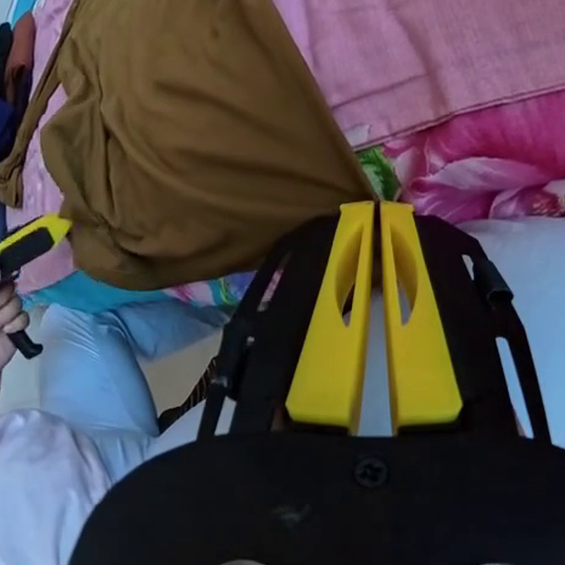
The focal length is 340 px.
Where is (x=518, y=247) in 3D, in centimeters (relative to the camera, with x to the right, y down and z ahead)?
(10.3, -1.1, 12.6)

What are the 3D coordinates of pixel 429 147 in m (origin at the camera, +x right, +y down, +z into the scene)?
(0.064, -0.059, 0.133)

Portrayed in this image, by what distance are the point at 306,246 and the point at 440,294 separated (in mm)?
40

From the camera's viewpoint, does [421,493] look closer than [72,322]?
Yes

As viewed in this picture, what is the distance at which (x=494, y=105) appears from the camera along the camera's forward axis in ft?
0.350

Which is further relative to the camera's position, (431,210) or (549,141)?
(431,210)

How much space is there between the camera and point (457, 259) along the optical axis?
0.083m

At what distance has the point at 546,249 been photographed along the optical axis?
4.78 inches

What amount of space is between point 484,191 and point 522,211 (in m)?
0.029

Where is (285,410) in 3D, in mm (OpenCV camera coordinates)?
(0, 26, 70)

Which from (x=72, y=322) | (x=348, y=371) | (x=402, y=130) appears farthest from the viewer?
(x=72, y=322)

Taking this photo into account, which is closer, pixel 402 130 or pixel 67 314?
pixel 402 130

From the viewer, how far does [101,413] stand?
388 millimetres

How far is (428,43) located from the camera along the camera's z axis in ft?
0.363

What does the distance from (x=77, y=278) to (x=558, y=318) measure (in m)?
0.530

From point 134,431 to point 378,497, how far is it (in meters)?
0.401

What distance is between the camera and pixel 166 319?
65.6 centimetres

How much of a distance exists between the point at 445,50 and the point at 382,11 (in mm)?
37

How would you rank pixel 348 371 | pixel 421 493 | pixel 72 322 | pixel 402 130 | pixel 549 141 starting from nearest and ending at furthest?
pixel 421 493, pixel 348 371, pixel 549 141, pixel 402 130, pixel 72 322

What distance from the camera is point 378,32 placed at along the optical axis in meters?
0.123

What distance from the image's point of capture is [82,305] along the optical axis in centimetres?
52.2

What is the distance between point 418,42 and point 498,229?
0.096 metres

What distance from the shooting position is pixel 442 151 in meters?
0.129
